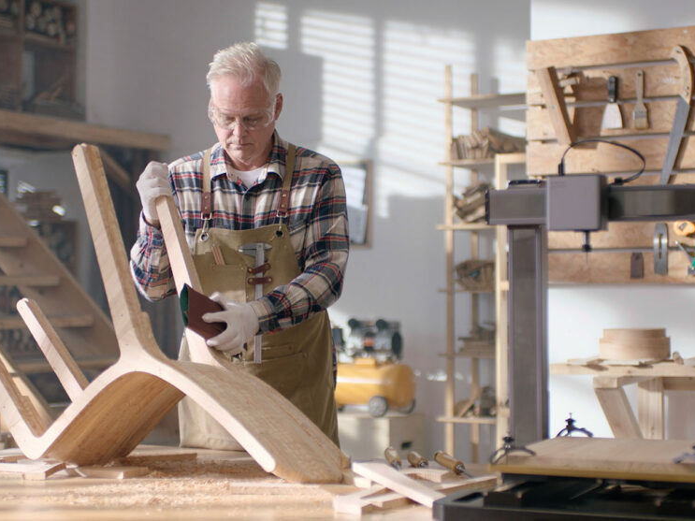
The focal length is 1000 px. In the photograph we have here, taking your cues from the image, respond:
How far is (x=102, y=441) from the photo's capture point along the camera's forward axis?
1.79 metres

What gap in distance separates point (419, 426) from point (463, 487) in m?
5.22

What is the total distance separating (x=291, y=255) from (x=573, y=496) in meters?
1.22

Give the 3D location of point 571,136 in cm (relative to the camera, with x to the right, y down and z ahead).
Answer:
(88, -49, 393)

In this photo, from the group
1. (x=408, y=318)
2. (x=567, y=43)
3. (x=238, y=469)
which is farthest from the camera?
(x=408, y=318)

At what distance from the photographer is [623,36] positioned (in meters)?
3.90

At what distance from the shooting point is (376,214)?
7146 mm

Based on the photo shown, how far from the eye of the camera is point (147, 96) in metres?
8.14

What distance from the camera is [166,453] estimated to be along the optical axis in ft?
6.45

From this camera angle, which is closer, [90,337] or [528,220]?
[528,220]

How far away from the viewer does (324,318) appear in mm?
2457

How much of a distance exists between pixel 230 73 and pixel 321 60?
17.5ft

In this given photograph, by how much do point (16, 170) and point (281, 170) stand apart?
6269 millimetres

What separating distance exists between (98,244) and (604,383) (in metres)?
2.04

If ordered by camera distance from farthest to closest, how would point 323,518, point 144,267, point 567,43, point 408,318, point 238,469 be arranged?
1. point 408,318
2. point 567,43
3. point 144,267
4. point 238,469
5. point 323,518

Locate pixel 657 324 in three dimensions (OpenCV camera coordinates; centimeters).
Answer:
(121, 25, 391)

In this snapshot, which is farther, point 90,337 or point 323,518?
point 90,337

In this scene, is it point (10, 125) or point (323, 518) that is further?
point (10, 125)

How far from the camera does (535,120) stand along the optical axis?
4041 mm

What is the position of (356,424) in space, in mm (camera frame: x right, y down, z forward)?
(60, 1057, 6434)

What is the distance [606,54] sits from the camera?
12.9 feet

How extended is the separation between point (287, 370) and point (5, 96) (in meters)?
5.81

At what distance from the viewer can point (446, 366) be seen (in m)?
6.63
